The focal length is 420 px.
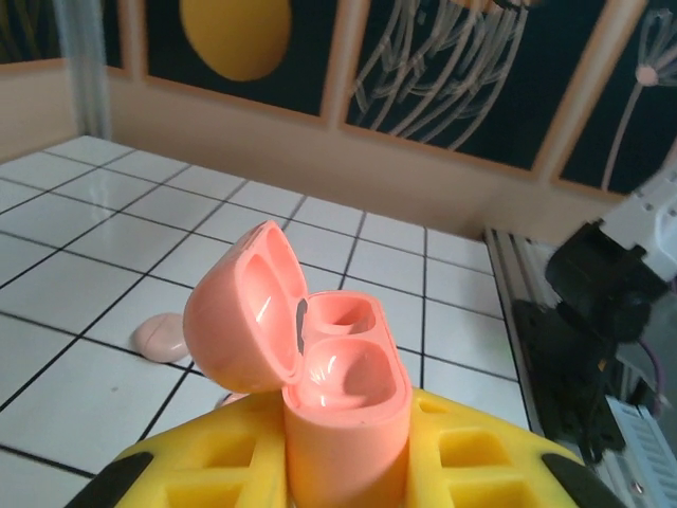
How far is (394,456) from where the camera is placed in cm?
6.5

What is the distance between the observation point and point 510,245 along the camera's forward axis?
0.68 meters

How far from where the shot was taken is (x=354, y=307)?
0.336 feet

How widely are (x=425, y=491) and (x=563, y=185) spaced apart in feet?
2.35

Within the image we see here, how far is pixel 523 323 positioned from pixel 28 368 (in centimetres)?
48.7

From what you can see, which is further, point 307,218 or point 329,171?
point 329,171

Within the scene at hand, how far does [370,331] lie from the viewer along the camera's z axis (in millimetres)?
86

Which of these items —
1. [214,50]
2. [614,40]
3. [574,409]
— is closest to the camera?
[574,409]

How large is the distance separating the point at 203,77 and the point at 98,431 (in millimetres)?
583

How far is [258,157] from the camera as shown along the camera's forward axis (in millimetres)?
740

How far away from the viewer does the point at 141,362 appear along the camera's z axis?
1.141 feet

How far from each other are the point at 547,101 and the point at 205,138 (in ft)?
1.83

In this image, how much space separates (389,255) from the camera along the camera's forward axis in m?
0.57

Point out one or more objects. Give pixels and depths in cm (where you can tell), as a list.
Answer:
- charging case (344, 402)
- earbud (158, 337): 34.8 cm

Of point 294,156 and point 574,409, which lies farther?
point 294,156

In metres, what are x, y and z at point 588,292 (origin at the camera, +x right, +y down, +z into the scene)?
(0.219, 0.032, 0.361)

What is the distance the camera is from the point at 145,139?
2.511 feet

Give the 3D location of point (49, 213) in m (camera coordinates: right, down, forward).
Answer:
(-0.346, -0.052, 0.499)
